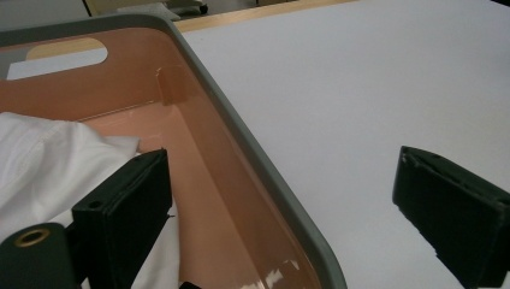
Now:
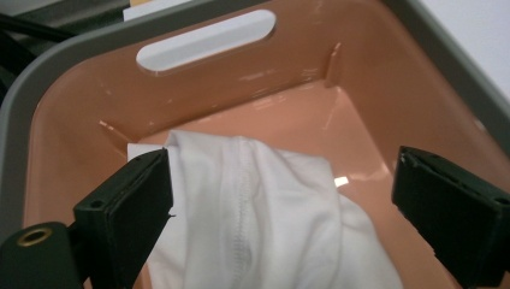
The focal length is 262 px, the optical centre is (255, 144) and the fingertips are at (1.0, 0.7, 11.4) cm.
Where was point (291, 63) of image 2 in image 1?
[130, 84]
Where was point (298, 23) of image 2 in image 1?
[125, 52]
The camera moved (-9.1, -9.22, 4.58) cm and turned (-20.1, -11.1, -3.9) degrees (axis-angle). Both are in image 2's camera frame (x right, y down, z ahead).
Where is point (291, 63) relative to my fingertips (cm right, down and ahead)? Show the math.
In image 1: (130, 84)
Lens distortion: small
With the camera's turn undone = (130, 84) rotated by (20.1, 11.1, 3.9) degrees = (182, -25)
Disparity in x = 182 - 291 = -109 px
Pixels from centre = 182 - 255 = -73 px
Depth = (focal length * move right - pixels from centre * move ahead) / disparity = (262 * (-9.1) - (-73) * 4.58) / (-109) = (-2384.2 - (-334.34)) / (-109) = -2049.86 / (-109) = 18.8 cm
Right of the camera = (x - centre x) * depth / focal length = (291 - 255) * 18.8 / 262 = 2.6 cm
Down from the camera = (y - centre y) * depth / focal length = (63 - 144) * 18.8 / 262 = -5.8 cm
From the fingertips = (right, down, depth) - fingertips = (2.6, -5.8, 18.8) - (1.0, 0.7, 11.4) = (1.6, -6.5, 7.4) cm
Between the fingers? no
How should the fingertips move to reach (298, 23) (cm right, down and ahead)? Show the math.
In image 1: (125, 52)
Lens distortion: small
With the camera's turn undone = (125, 52) rotated by (20.1, 11.1, 3.9) degrees = (174, -67)
Disparity in x = 174 - 298 = -124 px
Pixels from centre = 174 - 255 = -81 px
Depth = (focal length * move right - pixels from centre * move ahead) / disparity = (262 * (-9.1) - (-81) * 4.58) / (-124) = (-2384.2 - (-370.98)) / (-124) = -2013.22 / (-124) = 16.2 cm
Right of the camera = (x - centre x) * depth / focal length = (298 - 255) * 16.2 / 262 = 2.7 cm
Down from the camera = (y - centre y) * depth / focal length = (23 - 144) * 16.2 / 262 = -7.5 cm
From the fingertips = (right, down, depth) - fingertips = (2.7, -7.5, 16.2) - (1.0, 0.7, 11.4) = (1.7, -8.2, 4.8) cm
Between the fingers? no
